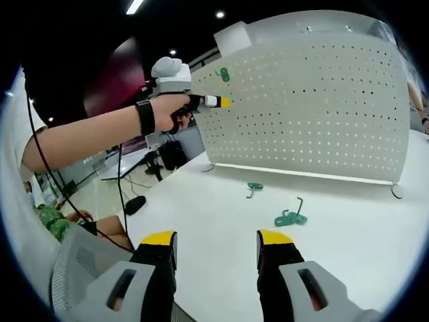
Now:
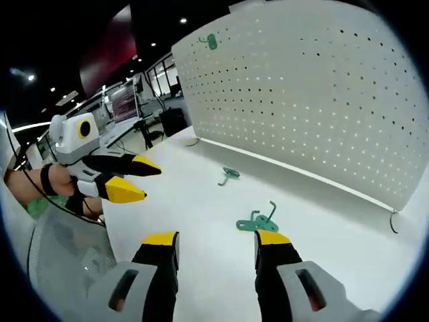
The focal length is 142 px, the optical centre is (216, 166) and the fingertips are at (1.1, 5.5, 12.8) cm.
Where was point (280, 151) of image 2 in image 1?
[291, 161]
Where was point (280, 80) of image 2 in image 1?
[287, 104]
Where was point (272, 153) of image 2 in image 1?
[285, 165]
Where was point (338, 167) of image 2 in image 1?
[339, 163]
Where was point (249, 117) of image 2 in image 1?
[262, 138]
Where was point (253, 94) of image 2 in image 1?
[264, 118]
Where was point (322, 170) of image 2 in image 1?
[328, 170]
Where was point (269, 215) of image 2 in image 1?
[297, 210]
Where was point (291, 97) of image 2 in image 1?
[297, 116]
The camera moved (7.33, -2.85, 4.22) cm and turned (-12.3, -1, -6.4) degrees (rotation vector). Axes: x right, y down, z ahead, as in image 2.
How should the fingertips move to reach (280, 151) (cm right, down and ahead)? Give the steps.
Match in image 1: (291, 161)
Lens distortion: too large to triangulate
Estimated depth ≈ 30.7 cm
Right of the camera ≈ 14.9 cm
Down from the camera ≈ -3.5 cm
Offset = (right, down, depth) − fingertips = (14.9, -3.5, 30.7) − (1.1, 5.5, 12.8) = (13.8, -9.0, 17.9) cm
Is that point where the fingertips would close? no
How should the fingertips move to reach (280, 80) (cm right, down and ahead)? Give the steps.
Match in image 1: (287, 104)
Lens distortion: too large to triangulate
Estimated depth ≈ 21.1 cm
Right of the camera ≈ 11.9 cm
Down from the camera ≈ -15.9 cm
Offset = (right, down, depth) − fingertips = (11.9, -15.9, 21.1) − (1.1, 5.5, 12.8) = (10.8, -21.4, 8.3) cm
Is that point where the fingertips would close? no
